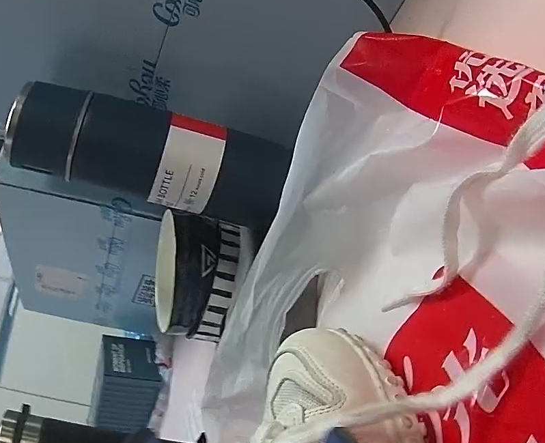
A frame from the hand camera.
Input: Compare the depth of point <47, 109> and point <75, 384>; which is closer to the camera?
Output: Point <47, 109>.
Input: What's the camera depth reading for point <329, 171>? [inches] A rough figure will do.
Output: ~11 inches.
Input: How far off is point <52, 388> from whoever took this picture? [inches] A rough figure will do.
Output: ~80 inches.
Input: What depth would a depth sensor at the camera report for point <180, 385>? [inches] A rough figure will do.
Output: ~27 inches.
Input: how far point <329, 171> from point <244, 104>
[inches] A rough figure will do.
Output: ~6 inches.
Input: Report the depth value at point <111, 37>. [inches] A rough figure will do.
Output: ~14 inches.
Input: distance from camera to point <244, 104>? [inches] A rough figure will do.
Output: ~15 inches.
